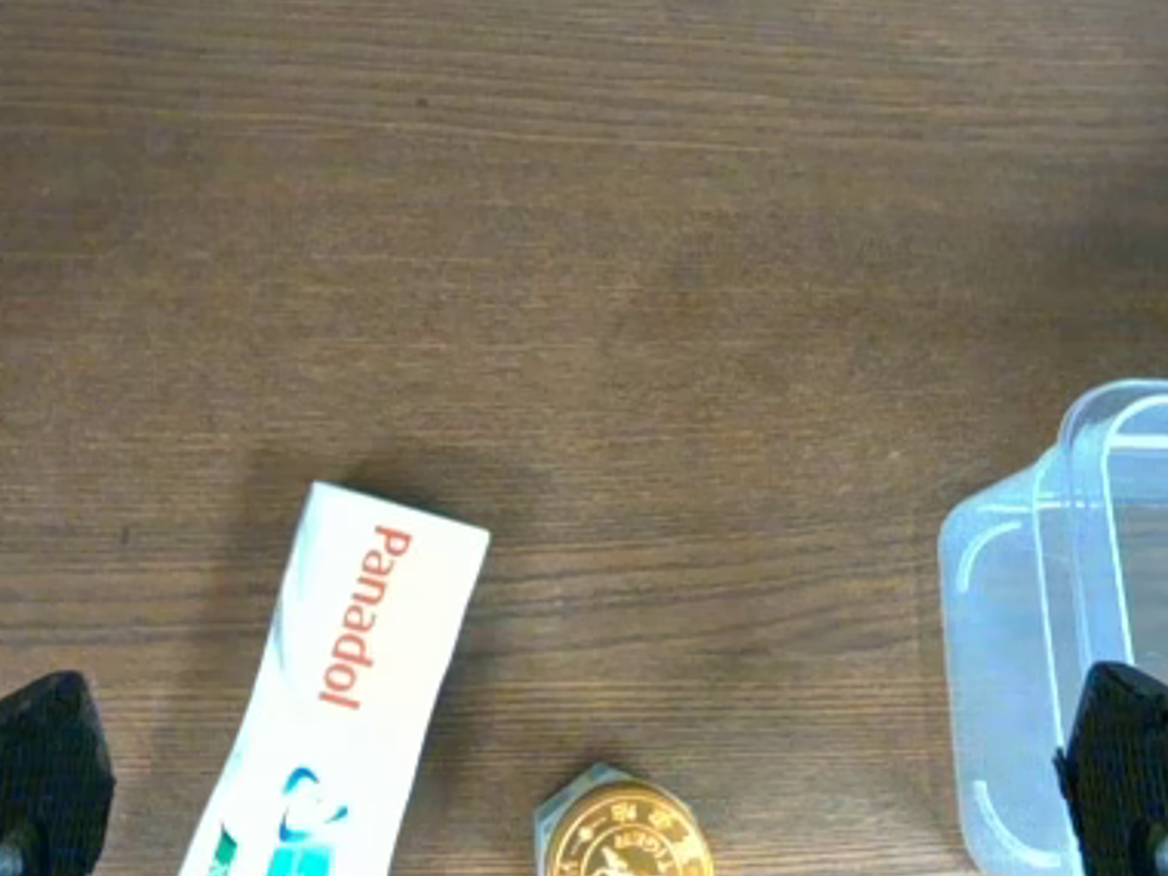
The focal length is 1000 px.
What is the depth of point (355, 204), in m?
0.329
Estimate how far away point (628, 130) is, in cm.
34.9
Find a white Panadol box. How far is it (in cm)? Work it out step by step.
Location: (302, 816)
Opposite edges: (249, 703), (419, 754)
Size in the image = √((419 - 249)² + (754 - 703)²) = 177 px
Physical size ≈ 4.5 cm
Depth = focal length × physical size / size in the image = 1000 × 4.5 / 177 = 25.4 cm
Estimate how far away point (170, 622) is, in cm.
28.2
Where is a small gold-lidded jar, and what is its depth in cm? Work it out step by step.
Location: (625, 849)
Opposite edges: (539, 843), (705, 843)
Size in the image = 705 - 539 = 166 px
Physical size ≈ 3.9 cm
Depth = focal length × physical size / size in the image = 1000 × 3.9 / 166 = 23.5 cm
